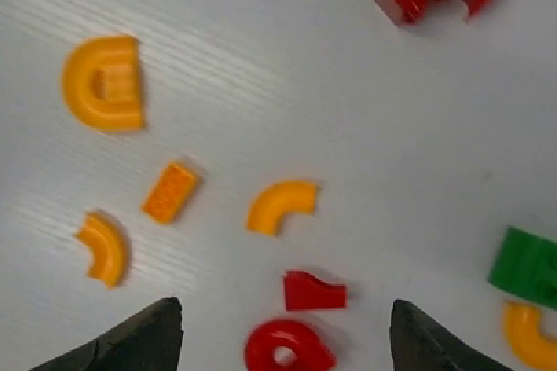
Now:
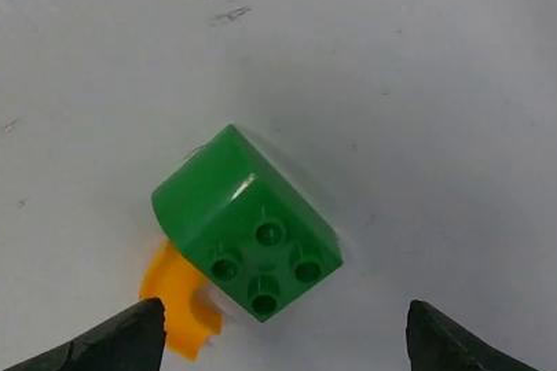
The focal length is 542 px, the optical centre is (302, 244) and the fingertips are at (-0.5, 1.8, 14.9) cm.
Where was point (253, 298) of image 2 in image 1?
out of view
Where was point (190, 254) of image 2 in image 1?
[525, 295]
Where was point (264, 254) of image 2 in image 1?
out of view
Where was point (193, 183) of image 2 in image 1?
[509, 259]
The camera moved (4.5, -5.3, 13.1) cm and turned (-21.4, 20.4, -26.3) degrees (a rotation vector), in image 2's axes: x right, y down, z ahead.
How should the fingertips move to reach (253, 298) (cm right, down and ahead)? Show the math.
Match in image 1: out of view, so can't triangulate
Estimated depth: about 15.2 cm
Right of the camera = (x - centre x) * depth / focal length = (253 - 302) * 15.2 / 542 = -1.4 cm
Down from the camera = (y - centre y) * depth / focal length = (298 - 244) * 15.2 / 542 = 1.5 cm
Offset = (right, down, depth) - fingertips = (-1.4, 1.5, 15.2) - (-0.5, 1.8, 14.9) = (-0.9, -0.3, 0.3) cm
Between the fingers? yes
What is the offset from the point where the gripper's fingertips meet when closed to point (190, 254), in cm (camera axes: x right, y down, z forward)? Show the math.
Match in image 1: (525, 295)
Lens distortion: small
Without the rotation = (525, 295) rotated by (21.4, -20.4, 26.3) degrees = (329, 144)
Disparity in x = 329 - 190 = 139 px
Pixels from centre = 329 - 302 = 27 px
Depth = (focal length * move right - pixels from centre * move ahead) / disparity = (542 * 4.5 - 27 * 13.1) / 139 = (2439 - 353.7) / 139 = 2085.3 / 139 = 15.0 cm
Right of the camera = (x - centre x) * depth / focal length = (190 - 302) * 15.0 / 542 = -3.1 cm
Down from the camera = (y - centre y) * depth / focal length = (254 - 244) * 15.0 / 542 = 0.3 cm
Offset = (right, down, depth) - fingertips = (-3.1, 0.3, 15.0) - (-0.5, 1.8, 14.9) = (-2.6, -1.5, 0.1) cm
Between the fingers? maybe
